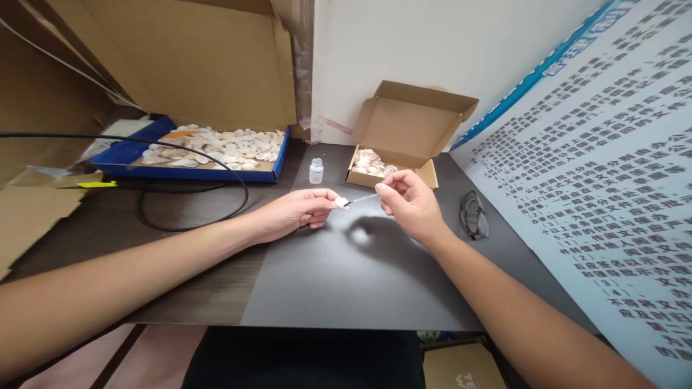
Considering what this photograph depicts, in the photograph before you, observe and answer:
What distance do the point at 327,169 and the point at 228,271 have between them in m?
0.274

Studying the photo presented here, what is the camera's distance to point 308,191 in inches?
9.17

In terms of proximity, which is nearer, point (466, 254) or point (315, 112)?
point (466, 254)

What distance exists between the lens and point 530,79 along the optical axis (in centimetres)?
31.7

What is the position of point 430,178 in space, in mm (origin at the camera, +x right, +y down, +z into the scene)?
(178, -36, 337)

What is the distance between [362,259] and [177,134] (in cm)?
48.2

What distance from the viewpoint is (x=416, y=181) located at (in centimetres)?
21.4

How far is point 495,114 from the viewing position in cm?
37.7

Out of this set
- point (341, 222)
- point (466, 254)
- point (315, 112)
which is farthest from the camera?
point (315, 112)

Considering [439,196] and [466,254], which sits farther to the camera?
[439,196]

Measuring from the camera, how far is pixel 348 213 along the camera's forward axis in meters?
0.292

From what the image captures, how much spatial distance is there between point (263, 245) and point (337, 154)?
0.994 feet

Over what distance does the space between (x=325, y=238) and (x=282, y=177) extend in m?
0.175

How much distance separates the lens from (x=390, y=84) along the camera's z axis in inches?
11.08

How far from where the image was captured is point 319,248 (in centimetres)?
23.9

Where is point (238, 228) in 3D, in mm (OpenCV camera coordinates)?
(-110, 51, 182)

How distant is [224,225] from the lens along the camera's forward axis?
18.2cm

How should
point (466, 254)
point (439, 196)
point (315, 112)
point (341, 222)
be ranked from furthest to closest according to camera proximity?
1. point (439, 196)
2. point (315, 112)
3. point (341, 222)
4. point (466, 254)

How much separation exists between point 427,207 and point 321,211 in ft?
0.426

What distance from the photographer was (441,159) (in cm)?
50.5

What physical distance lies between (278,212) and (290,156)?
0.781ft

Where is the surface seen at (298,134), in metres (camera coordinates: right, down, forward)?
(-0.109, -0.198, 0.438)

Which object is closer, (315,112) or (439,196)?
(315,112)
